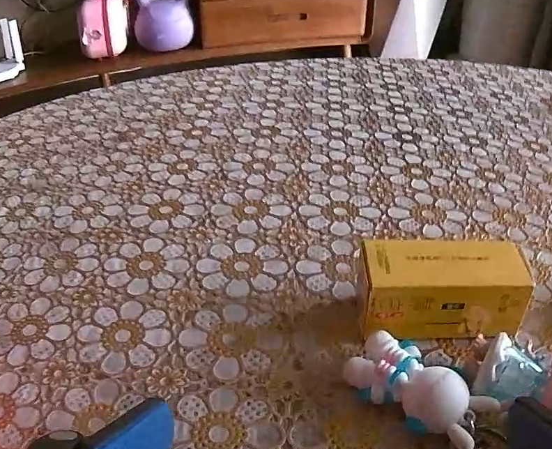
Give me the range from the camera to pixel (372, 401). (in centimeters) Estimated at 18.8 centimeters.
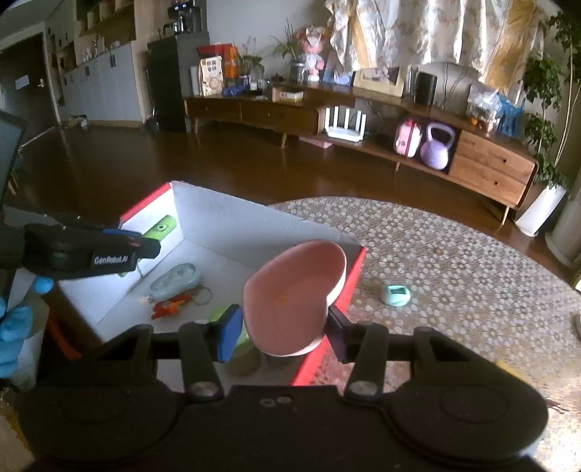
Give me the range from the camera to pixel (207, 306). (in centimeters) Estimated at 33.2 centimeters.
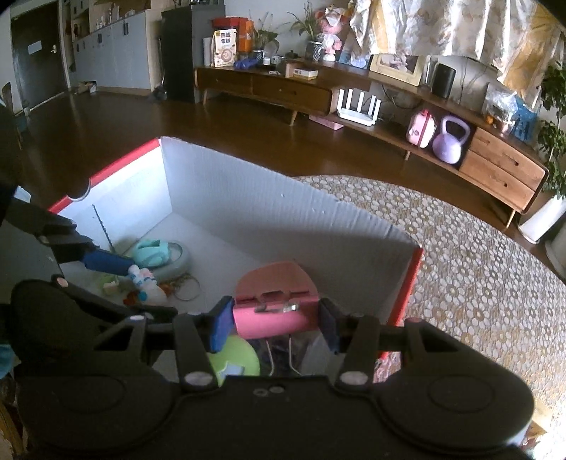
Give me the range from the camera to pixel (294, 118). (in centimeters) Estimated at 163.1 centimeters.
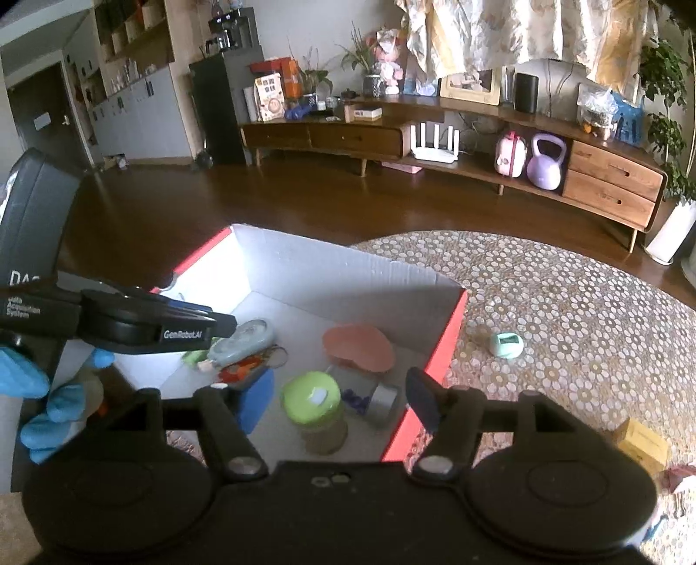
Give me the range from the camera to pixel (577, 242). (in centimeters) Estimated at 123.8 centimeters.
